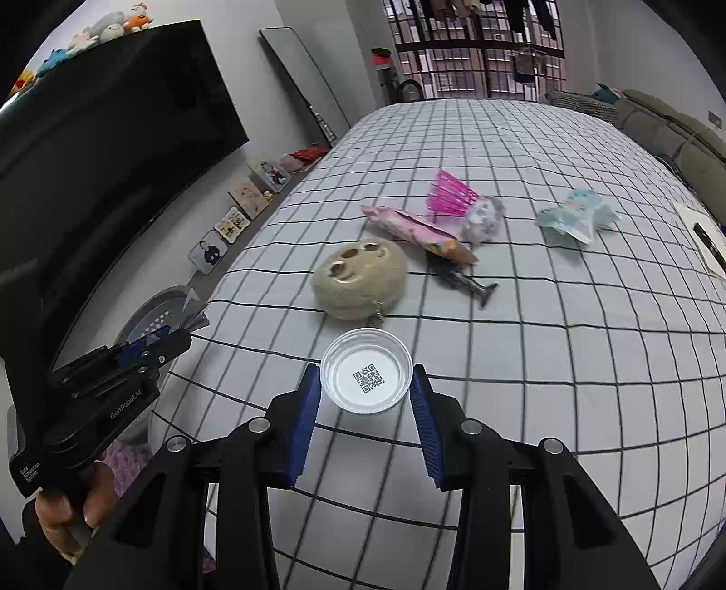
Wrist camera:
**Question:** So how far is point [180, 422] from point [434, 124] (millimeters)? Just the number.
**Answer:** 720

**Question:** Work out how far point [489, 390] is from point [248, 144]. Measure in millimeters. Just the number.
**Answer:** 1646

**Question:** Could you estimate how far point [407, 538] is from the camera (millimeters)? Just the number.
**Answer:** 114

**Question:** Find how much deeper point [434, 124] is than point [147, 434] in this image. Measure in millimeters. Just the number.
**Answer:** 347

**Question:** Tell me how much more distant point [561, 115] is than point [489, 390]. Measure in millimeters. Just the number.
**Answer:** 368

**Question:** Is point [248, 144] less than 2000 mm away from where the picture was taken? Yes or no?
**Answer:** Yes.

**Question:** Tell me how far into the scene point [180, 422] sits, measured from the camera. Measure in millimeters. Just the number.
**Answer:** 193

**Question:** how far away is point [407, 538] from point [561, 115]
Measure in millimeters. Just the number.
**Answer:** 1008

